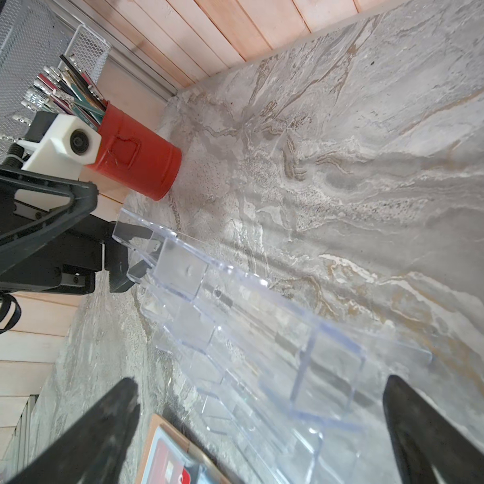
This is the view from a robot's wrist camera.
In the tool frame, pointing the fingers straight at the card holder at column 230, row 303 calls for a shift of 3 cm left and 7 cm down.
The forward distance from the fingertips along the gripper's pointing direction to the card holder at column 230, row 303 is 13 cm.
